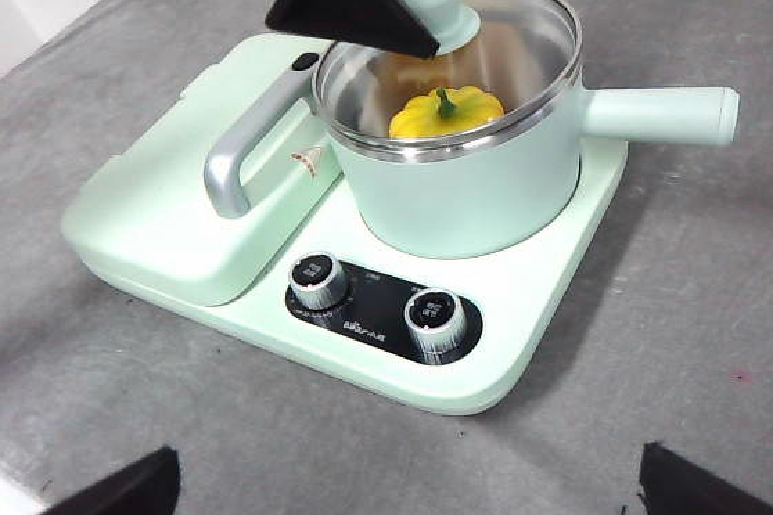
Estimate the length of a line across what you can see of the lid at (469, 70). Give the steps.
Physical size ≈ 15.2 cm
Opposite edges: (331, 131), (578, 22)
Size in the image = sqrt((578 - 331)^2 + (131 - 22)^2) = 270 px
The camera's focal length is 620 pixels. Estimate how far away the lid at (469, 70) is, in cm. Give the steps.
Depth = focal length * physical size / size in the image = 620 * 15.2 / 270 = 34.9 cm
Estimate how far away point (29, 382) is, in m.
0.48
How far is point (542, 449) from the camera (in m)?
0.36
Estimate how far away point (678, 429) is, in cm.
35.3
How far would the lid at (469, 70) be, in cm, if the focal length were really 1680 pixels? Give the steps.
Depth = focal length * physical size / size in the image = 1680 * 15.2 / 270 = 94.6 cm
